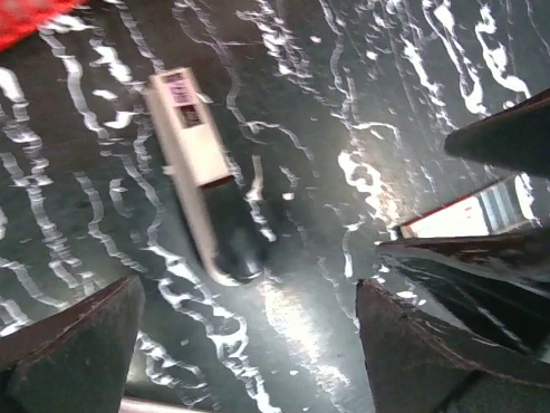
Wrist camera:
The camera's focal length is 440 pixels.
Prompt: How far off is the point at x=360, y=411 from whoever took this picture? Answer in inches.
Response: approx. 13.2 in

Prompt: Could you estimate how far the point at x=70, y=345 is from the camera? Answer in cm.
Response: approx. 8.8 cm

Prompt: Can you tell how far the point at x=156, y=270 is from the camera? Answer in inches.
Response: approx. 11.8 in

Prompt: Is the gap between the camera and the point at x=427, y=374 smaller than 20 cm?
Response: yes

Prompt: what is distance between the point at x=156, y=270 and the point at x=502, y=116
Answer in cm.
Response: approx. 22.7 cm

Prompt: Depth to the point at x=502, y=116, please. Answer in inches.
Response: approx. 8.3 in

